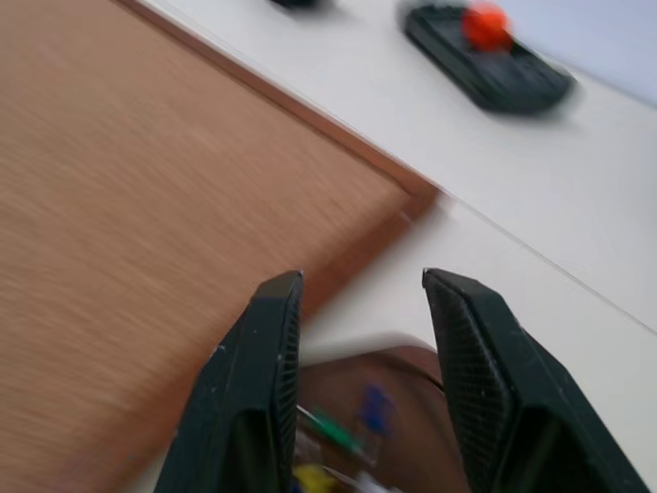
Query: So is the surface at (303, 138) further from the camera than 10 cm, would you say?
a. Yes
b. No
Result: a.
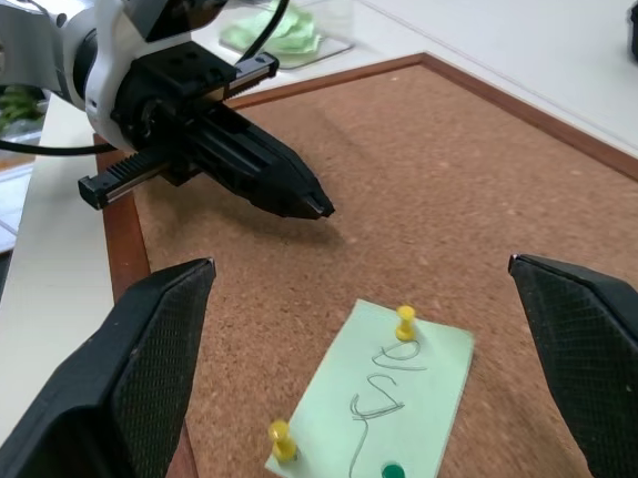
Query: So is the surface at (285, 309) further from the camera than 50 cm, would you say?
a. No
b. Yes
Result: a.
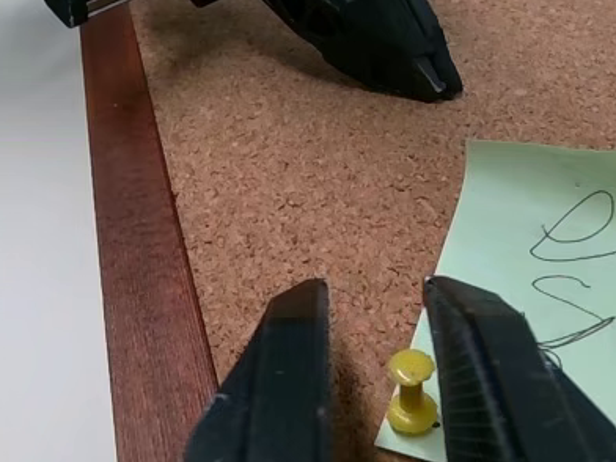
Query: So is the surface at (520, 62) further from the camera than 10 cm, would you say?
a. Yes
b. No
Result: a.
